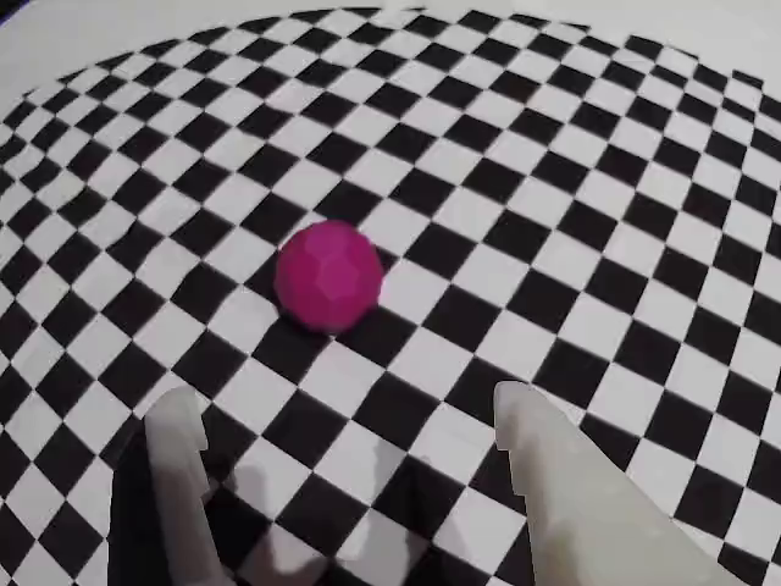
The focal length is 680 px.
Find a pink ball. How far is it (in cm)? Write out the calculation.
Position in the image: (330, 269)
Endpoints: (291, 313), (366, 238)
Apparent span = √((366 - 291)² + (313 - 238)²) = 106 px
Actual span ≈ 3.2 cm
Distance = focal length × actual span / apparent span = 680 × 3.2 / 106 = 20.5 cm
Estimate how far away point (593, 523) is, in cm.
7.5
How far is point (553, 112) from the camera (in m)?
0.28
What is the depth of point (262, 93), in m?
0.29
